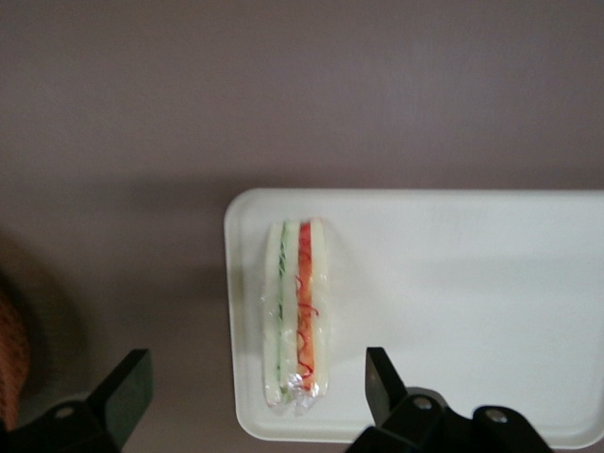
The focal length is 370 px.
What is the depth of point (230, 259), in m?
0.34
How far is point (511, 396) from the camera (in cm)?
36.6
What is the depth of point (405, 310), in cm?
34.6
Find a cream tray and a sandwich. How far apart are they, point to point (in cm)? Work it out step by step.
Cream tray: at (473, 303), depth ~ 34.2 cm
Sandwich: at (296, 316), depth ~ 29.1 cm
Difference in the image plane ~ 16.4 cm
Depth difference = 34.2 - 29.1 = 5.1 cm
Straight-line distance = sqrt(difference in the image plane**2 + depth difference**2) = sqrt(16.4**2 + 5.1**2) = 17.2 cm
